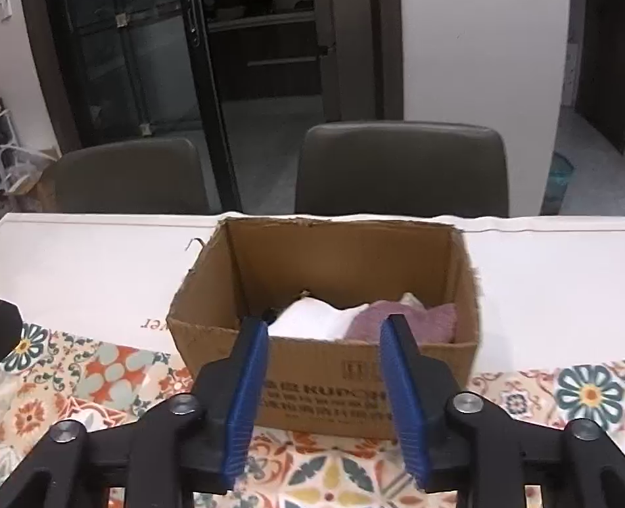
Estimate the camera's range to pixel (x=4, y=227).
74.6 cm
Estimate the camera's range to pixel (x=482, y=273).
51.2 cm
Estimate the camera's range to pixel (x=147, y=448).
6.7 cm
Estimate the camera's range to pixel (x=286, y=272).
42.3 cm
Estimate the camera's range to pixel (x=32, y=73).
137.7 cm
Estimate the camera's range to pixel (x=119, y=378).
43.0 cm
